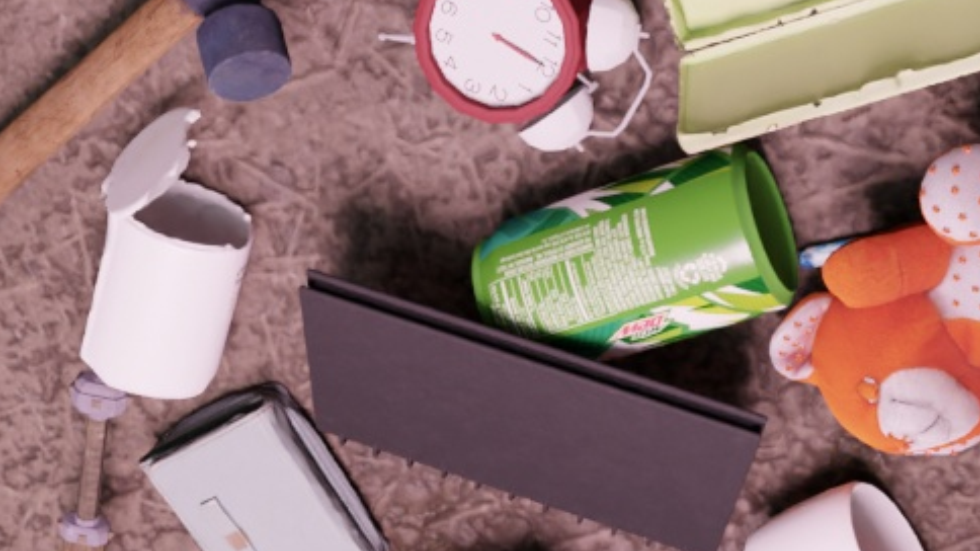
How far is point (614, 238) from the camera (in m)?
0.872
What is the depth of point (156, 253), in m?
0.930
